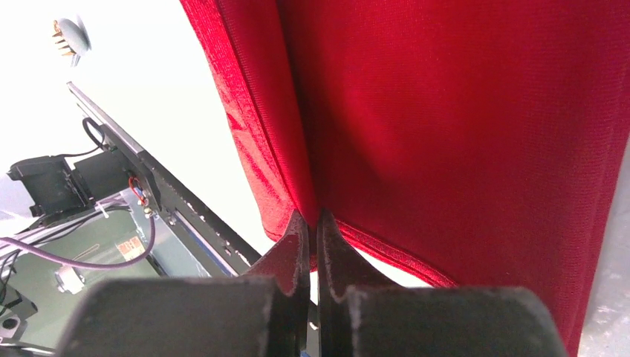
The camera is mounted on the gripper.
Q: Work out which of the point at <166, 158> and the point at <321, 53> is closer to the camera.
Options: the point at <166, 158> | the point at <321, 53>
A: the point at <321, 53>
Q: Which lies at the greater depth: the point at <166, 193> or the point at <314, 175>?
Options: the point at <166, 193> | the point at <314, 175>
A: the point at <166, 193>
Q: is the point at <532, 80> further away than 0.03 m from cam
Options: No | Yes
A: Yes
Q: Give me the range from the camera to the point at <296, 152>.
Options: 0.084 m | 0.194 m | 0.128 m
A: 0.128 m
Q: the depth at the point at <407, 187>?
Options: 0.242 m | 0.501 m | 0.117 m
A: 0.117 m
